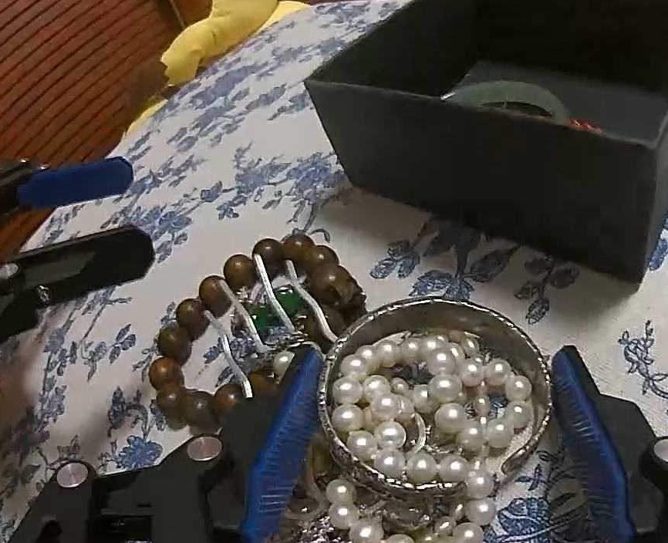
The depth of the spot at pixel (388,247) exceeds that of the spot at pixel (605,237) by 0.060 m.
Of the spot at pixel (126,5) and the spot at pixel (147,79), the more remote from the camera is the spot at pixel (126,5).
The spot at pixel (406,330) appears at a camera distance of 0.136 m.
Looking through the camera, the spot at pixel (658,343) is about 0.113 m away.
